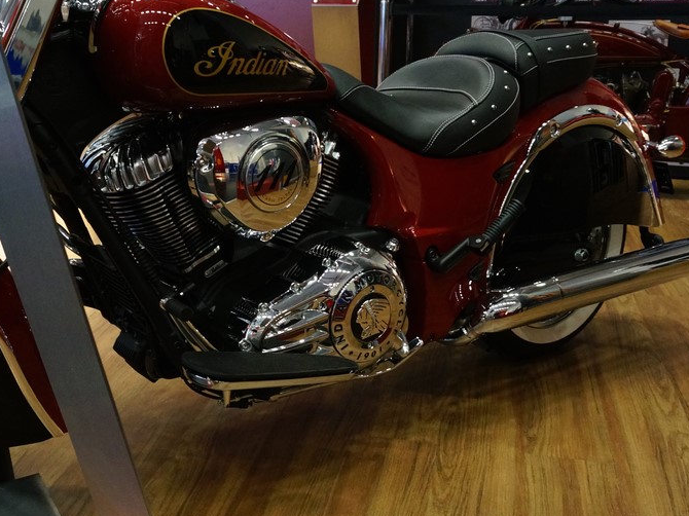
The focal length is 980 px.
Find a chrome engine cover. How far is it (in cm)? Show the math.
Location: (337, 310)
Edge pixels: (241, 341), (404, 290)
Apparent size = √((404 - 241)² + (341 - 290)²) = 171 px
Physical size ≈ 32.2 cm
Depth = focal length · physical size / apparent size = 980 · 32.2 / 171 = 184.5 cm
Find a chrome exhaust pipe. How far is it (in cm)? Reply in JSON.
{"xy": [589, 285], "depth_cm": 219.5}
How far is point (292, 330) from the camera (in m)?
1.798
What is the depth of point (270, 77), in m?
1.724
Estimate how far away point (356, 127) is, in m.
1.929
